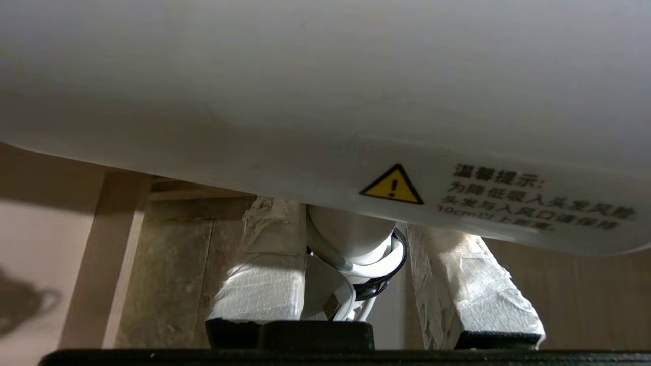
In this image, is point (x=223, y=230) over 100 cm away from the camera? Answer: nope
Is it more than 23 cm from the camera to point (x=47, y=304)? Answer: yep
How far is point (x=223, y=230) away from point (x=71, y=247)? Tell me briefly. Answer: Around 25.4 cm.
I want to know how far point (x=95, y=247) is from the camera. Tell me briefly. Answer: I'd say 56.8 cm.
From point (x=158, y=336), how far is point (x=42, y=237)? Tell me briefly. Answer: That's roughly 25.9 cm.
